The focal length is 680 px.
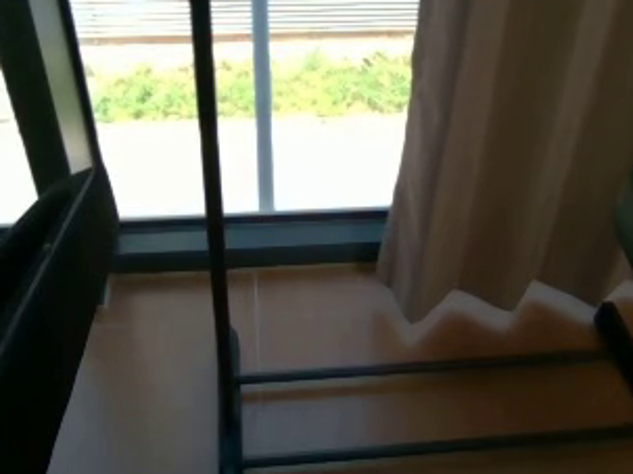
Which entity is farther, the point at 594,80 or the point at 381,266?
the point at 381,266

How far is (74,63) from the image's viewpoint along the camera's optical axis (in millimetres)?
1221

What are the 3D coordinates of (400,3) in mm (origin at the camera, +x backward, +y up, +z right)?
(-1226, 424, 150)

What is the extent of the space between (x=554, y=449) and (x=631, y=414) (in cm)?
17.8

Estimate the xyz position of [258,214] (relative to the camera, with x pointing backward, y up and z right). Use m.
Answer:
(-1.526, 0.053, -0.130)

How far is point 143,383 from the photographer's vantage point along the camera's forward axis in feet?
4.201

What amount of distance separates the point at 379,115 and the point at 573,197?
0.408 m

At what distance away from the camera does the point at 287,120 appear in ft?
4.508

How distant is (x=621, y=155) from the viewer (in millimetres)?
1185

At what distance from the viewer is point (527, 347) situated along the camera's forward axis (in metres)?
1.373

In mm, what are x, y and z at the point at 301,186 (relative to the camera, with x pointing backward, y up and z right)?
(-1491, 111, -32)

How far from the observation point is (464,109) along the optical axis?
1078mm

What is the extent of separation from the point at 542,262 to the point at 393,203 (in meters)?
0.357

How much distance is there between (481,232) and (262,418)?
0.531m

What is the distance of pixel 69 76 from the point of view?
1195 millimetres

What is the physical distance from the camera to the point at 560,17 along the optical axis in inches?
38.92

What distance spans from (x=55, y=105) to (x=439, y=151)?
62.5 cm

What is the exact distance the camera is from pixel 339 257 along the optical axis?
4.939 ft

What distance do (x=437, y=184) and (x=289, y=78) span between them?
1.221 feet

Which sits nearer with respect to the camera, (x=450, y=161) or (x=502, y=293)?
(x=450, y=161)

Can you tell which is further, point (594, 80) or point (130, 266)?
point (130, 266)
